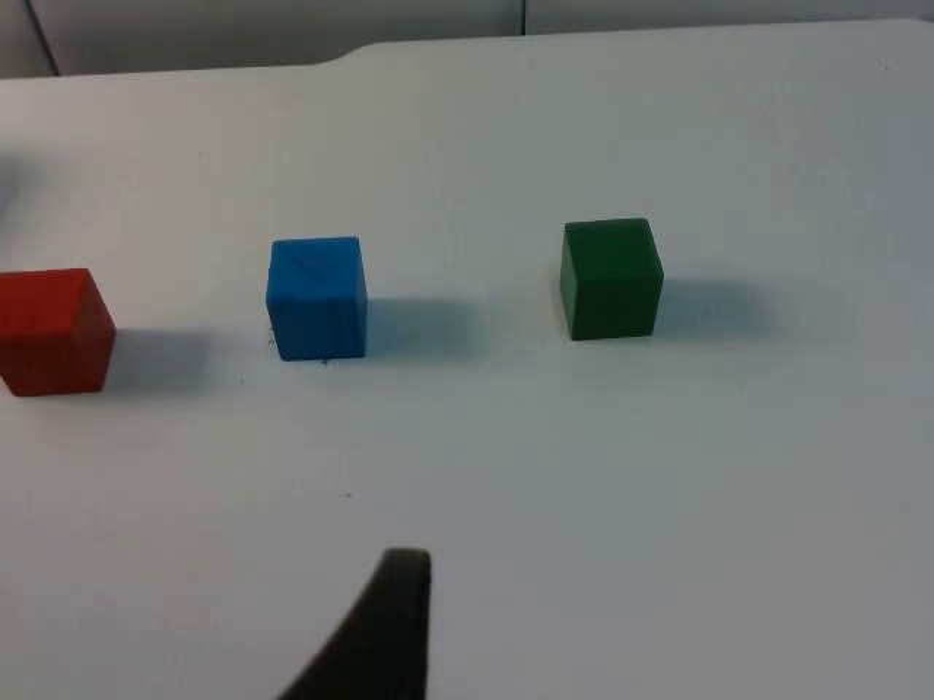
how wide is the green cube @ [612, 279], more than 4 cm? Return a boolean.
true
For the log: distance between the red cube @ [54, 330] and the green cube @ [612, 279], in centimeters? Just the number.
29.7
